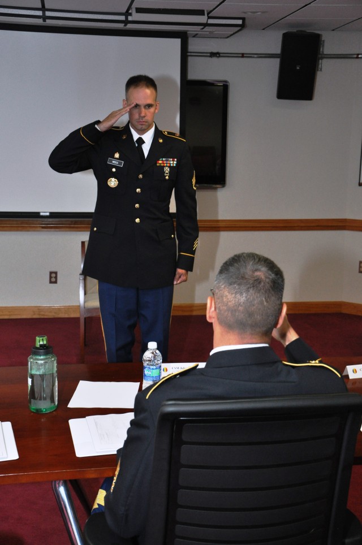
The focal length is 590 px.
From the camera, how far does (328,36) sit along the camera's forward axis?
5184 millimetres

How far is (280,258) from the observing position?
5523 millimetres

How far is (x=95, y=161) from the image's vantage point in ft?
9.55

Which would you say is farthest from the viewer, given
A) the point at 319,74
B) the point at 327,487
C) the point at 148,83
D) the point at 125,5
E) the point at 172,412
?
the point at 319,74

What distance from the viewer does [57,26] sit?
456 centimetres

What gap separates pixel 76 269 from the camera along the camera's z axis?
517 cm

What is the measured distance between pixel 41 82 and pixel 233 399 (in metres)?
4.18

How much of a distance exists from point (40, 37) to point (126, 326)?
9.20 feet

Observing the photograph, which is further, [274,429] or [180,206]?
[180,206]

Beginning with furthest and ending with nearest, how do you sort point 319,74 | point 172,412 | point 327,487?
point 319,74 → point 327,487 → point 172,412

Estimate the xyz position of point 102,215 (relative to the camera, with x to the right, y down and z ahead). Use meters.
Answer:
(-0.38, -0.28, 2.90)

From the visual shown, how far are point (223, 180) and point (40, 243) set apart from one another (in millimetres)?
1693

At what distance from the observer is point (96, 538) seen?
130cm

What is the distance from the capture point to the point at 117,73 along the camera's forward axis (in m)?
4.71

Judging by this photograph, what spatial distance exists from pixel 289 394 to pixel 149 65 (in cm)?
409

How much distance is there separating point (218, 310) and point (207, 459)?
0.32 meters

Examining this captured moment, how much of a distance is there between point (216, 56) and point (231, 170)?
3.21 ft

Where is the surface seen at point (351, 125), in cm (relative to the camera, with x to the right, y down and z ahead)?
(156, -134, 541)

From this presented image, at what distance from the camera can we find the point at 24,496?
2.52 meters

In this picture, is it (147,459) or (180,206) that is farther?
(180,206)

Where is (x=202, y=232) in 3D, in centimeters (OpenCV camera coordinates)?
(19, -36, 534)

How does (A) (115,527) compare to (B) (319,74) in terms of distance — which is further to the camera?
(B) (319,74)

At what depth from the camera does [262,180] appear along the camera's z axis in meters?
5.38
